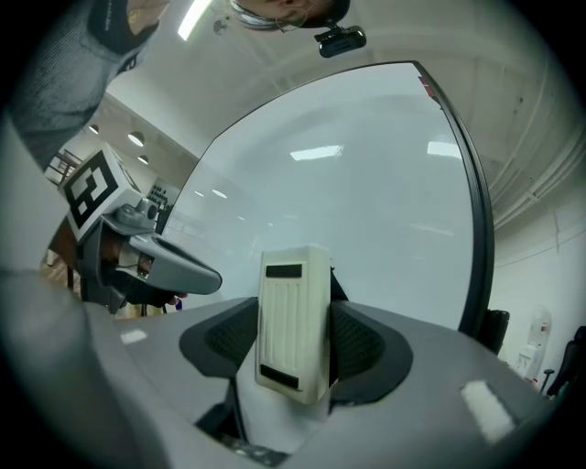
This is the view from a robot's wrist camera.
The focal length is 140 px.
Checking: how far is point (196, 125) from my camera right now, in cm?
Around 203 cm.

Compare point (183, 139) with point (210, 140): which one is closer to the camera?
Point (183, 139) is closer to the camera.

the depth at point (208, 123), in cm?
I'd say 219 cm.

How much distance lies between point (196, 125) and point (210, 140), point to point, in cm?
Close to 45 cm.

